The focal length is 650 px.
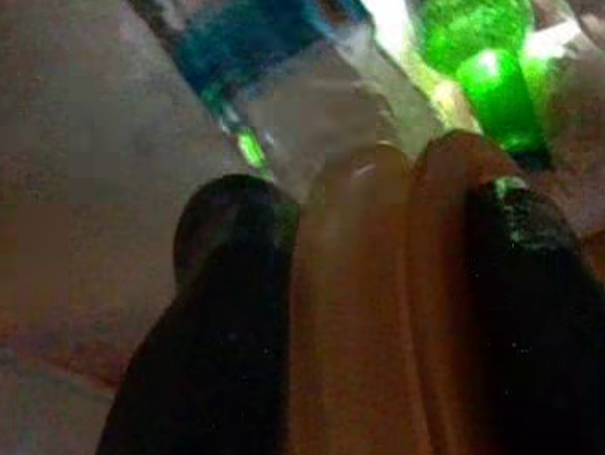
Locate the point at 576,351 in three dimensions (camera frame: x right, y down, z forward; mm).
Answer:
(25, 11, 60)

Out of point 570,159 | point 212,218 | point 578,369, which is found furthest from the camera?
point 570,159

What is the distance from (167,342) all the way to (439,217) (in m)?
0.035

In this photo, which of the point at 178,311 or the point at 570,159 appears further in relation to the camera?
the point at 570,159

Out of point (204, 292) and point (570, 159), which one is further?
point (570, 159)

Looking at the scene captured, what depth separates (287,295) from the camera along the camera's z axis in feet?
0.248

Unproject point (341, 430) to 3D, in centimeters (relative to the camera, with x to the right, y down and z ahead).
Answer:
(0.4, 2.1, 7.1)

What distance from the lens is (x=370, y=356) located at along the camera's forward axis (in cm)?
7.3

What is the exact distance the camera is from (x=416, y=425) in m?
0.068

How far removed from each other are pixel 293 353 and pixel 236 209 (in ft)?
0.062

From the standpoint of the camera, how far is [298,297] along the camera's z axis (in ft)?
0.259

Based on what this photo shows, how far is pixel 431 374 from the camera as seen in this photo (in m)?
0.069

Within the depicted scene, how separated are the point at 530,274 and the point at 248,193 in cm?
3.6

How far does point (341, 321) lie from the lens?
0.249 ft

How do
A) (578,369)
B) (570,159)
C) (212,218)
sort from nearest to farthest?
(578,369) → (212,218) → (570,159)

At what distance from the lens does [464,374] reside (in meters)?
0.069

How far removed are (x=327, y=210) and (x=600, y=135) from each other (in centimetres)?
32.5

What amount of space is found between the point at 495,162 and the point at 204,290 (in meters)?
0.050

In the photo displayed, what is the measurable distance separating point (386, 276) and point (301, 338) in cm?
1.2

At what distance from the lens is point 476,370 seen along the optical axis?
0.070 metres

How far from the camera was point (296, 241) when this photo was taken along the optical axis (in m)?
0.082

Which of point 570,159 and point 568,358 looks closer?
point 568,358

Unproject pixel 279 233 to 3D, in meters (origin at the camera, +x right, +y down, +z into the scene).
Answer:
(-0.003, 0.001, 0.080)
